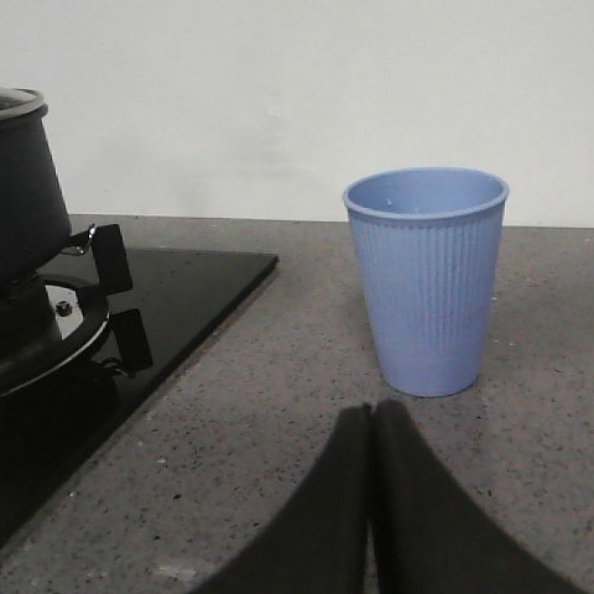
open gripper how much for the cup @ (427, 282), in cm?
Around 6.4 cm, I'd say.

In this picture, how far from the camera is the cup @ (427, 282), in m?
0.275 m or so.

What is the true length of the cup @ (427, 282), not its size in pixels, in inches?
My estimate is 4.8 in.

